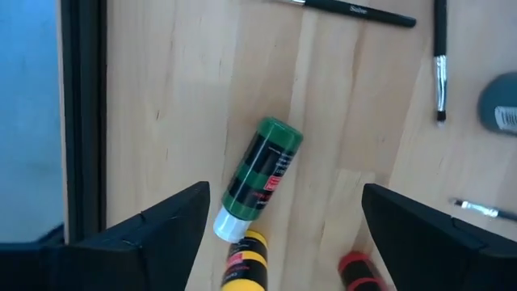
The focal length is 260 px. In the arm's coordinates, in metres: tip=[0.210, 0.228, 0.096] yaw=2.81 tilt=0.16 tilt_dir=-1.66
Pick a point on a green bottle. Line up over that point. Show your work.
Green bottle: pixel (260, 175)
Where the gripper would land: (280, 154)
Gap right in the image ~ -0.014 m
Gap up in the image ~ -0.014 m
Image right, in the arm's axes = (cos(yaw), sin(yaw)) = (cos(2.81), sin(2.81)) = (-0.946, 0.326)
Image up, in the arm's axes = (-sin(yaw), cos(yaw)) = (-0.326, -0.946)
Move = gap right * image right + gap up * image up = -0.014 * (-0.946, 0.326) + (-0.014) * (-0.326, -0.946) = (0.018, 0.009) m
Goal = tip + move = (0.210, 0.228) + (0.018, 0.009) = (0.228, 0.237) m
Length of the move = sqrt(0.018**2 + 0.009**2) = 0.02012 m
Already lined up (within 0.02 m)? 0.02012 >= 0.02, so no
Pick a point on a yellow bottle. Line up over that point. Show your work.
Yellow bottle: pixel (245, 265)
Where the gripper would land: (280, 154)
Gap right in the image ~ -0.024 m
Gap up in the image ~ -0.077 m
Image right, in the arm's axes = (cos(yaw), sin(yaw)) = (cos(2.81), sin(2.81)) = (-0.946, 0.326)
Image up, in the arm's axes = (-sin(yaw), cos(yaw)) = (-0.326, -0.946)
Move = gap right * image right + gap up * image up = -0.024 * (-0.946, 0.326) + (-0.077) * (-0.326, -0.946) = (0.048, 0.065) m
Goal = tip + move = (0.210, 0.228) + (0.048, 0.065) = (0.258, 0.293) m
Length of the move = sqrt(0.048**2 + 0.065**2) = 0.081 m
Already lined up (within 0.02 m)? 0.081 >= 0.02, so no
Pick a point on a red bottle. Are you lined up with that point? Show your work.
Red bottle: pixel (355, 271)
Where the gripper would land: (280, 154)
Gap right in the image ~ 0.064 m
Gap up in the image ~ -0.104 m
Image right, in the arm's axes = (cos(yaw), sin(yaw)) = (cos(2.81), sin(2.81)) = (-0.946, 0.326)
Image up, in the arm's axes = (-sin(yaw), cos(yaw)) = (-0.326, -0.946)
Move = gap right * image right + gap up * image up = 0.064 * (-0.946, 0.326) + (-0.104) * (-0.326, -0.946) = (-0.027, 0.119) m
Goal = tip + move = (0.210, 0.228) + (-0.027, 0.119) = (0.183, 0.347) m
Length of the move = sqrt((-0.027)**2 + 0.119**2) = 0.122 m
Lined up (within 0.02 m)? 0.122 >= 0.02, so no
